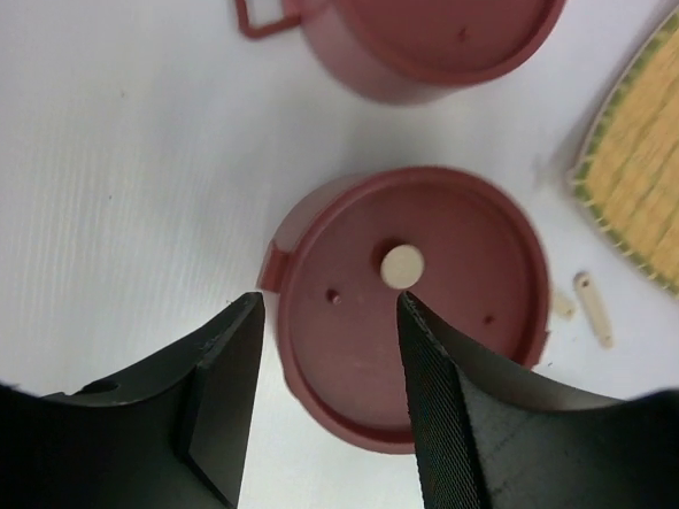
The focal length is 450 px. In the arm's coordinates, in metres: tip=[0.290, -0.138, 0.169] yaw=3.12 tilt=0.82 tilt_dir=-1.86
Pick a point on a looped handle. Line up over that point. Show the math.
Looped handle: pixel (291, 20)
Spot straight below the gripper: (295, 278)
Offset right in the image ≈ 0.015 m
Offset up in the image ≈ 0.146 m
Image right, in the arm's axes = (cos(yaw), sin(yaw)) = (cos(3.12), sin(3.12)) = (-1.000, 0.022)
Image up, in the arm's axes = (-sin(yaw), cos(yaw)) = (-0.022, -1.000)
Move = offset right · image right + offset up · image up = 0.015 · (-1.000, 0.022) + 0.146 · (-0.022, -1.000) = (-0.018, -0.146) m
Goal = tip + move = (0.290, -0.138) + (-0.018, -0.146) = (0.272, -0.284) m
Length of the move = √((-0.018)² + (-0.146)²) = 0.147 m
Already lined up (within 0.02 m)? 0.147 ≥ 0.02, so no
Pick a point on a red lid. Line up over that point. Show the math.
Red lid: pixel (460, 27)
Spot straight below the gripper: (295, 278)
Offset right in the image ≈ 0.097 m
Offset up in the image ≈ 0.129 m
Image right, in the arm's axes = (cos(yaw), sin(yaw)) = (cos(3.12), sin(3.12)) = (-1.000, 0.022)
Image up, in the arm's axes = (-sin(yaw), cos(yaw)) = (-0.022, -1.000)
Move = offset right · image right + offset up · image up = 0.097 · (-1.000, 0.022) + 0.129 · (-0.022, -1.000) = (-0.100, -0.127) m
Goal = tip + move = (0.290, -0.138) + (-0.100, -0.127) = (0.190, -0.265) m
Length of the move = √((-0.100)² + (-0.127)²) = 0.162 m
Already lined up (within 0.02 m)? 0.162 ≥ 0.02, so no
